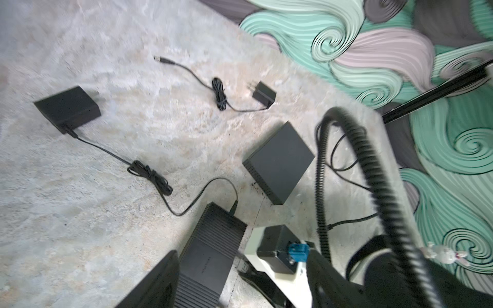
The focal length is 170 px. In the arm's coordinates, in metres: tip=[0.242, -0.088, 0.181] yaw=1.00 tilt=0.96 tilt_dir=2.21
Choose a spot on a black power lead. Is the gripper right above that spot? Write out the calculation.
Black power lead: at (139, 170)
Spot straight below the gripper: (185, 247)
Gap right in the picture ≈ -0.070 m
Gap up in the picture ≈ 0.093 m
Picture right, in the arm's axes = (cos(yaw), sin(yaw)) = (cos(1.00), sin(1.00)) = (0.540, 0.841)
Picture up, in the arm's axes = (-sin(yaw), cos(yaw)) = (-0.841, 0.540)
Move = gap right * picture right + gap up * picture up = -0.070 * (0.540, 0.841) + 0.093 * (-0.841, 0.540) = (-0.116, -0.009) m
New position = tip + move = (0.242, -0.088) + (-0.116, -0.009) = (0.126, -0.097) m
Distance to move = sqrt((-0.116)^2 + (-0.009)^2) = 0.116 m
Lined up (within 0.02 m)? 0.116 >= 0.02, so no
